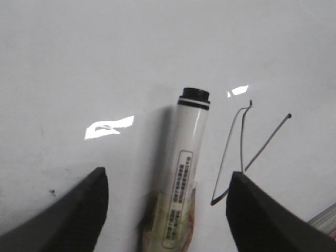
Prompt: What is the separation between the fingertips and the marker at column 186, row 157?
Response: Something like 1.7 centimeters.

